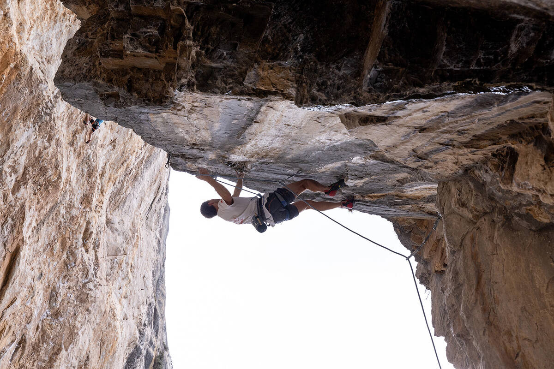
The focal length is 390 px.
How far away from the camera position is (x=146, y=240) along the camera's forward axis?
348 inches

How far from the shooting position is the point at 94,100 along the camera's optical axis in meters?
2.65

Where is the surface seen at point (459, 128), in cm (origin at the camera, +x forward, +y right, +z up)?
(218, 102, 31)

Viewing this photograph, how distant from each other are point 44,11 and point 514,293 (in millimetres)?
5160

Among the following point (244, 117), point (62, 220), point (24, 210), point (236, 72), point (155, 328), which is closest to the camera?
point (236, 72)

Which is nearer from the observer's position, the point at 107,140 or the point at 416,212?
the point at 416,212

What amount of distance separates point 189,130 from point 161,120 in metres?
0.28

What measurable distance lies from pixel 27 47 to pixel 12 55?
0.87 ft

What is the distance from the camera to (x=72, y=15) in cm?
489

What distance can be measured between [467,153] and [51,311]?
5.51 m

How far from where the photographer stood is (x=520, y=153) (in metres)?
2.00

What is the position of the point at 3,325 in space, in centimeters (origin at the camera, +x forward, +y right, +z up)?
(436, -305, -158)

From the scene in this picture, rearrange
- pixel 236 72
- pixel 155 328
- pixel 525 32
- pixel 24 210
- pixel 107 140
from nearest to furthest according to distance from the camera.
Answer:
pixel 525 32 → pixel 236 72 → pixel 24 210 → pixel 107 140 → pixel 155 328

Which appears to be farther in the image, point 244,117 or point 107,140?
point 107,140

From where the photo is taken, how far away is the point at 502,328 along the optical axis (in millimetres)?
2459

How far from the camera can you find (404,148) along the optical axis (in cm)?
258

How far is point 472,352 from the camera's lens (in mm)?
2979

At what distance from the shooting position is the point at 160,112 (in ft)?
8.99

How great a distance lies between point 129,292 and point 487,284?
6959mm

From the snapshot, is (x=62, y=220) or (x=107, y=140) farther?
(x=107, y=140)

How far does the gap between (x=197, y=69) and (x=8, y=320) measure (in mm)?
4054

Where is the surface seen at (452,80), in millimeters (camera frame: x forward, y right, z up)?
(1701, 764, 452)

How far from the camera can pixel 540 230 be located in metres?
2.30
